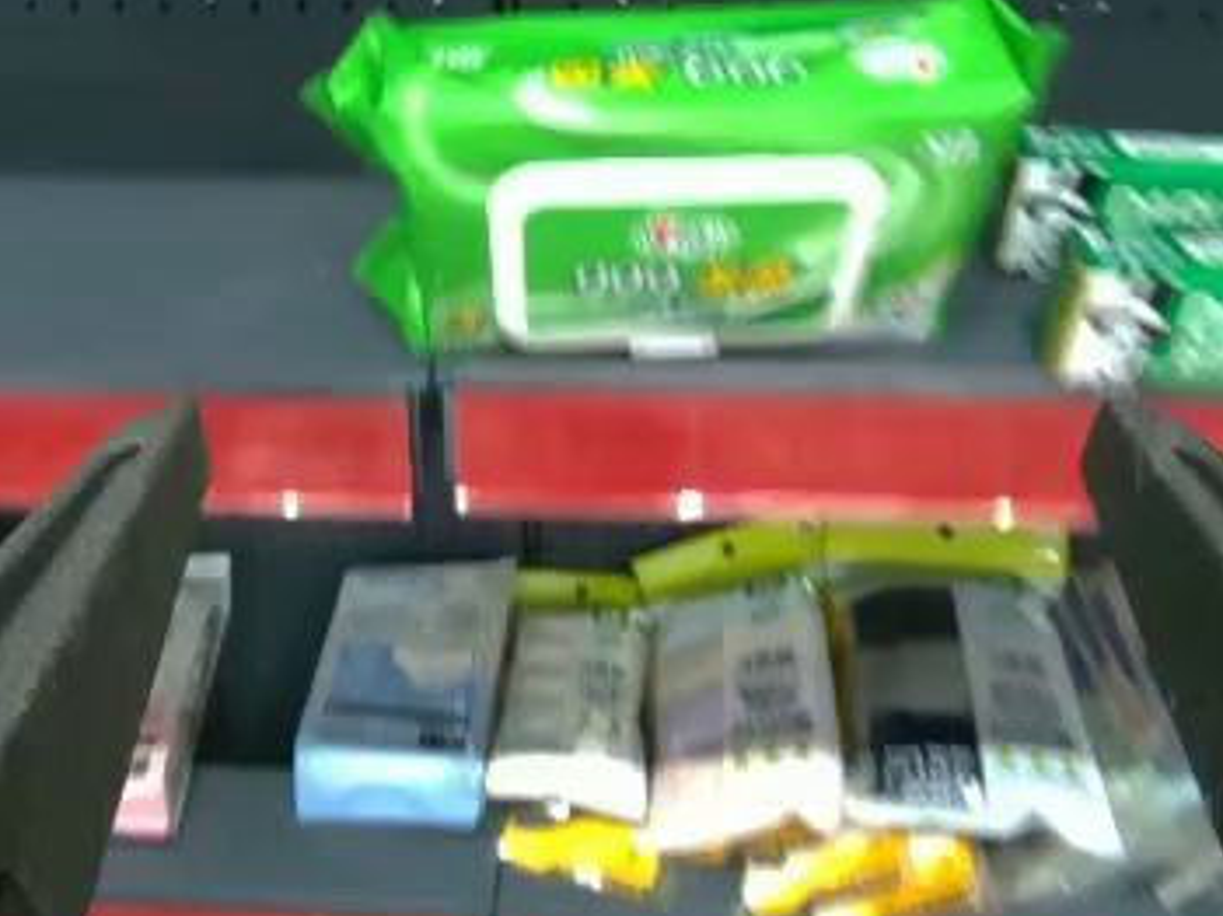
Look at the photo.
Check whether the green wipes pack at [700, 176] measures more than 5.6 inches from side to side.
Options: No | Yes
No
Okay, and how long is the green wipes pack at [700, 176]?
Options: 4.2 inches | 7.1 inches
7.1 inches
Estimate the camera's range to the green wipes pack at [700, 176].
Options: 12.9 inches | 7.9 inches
12.9 inches
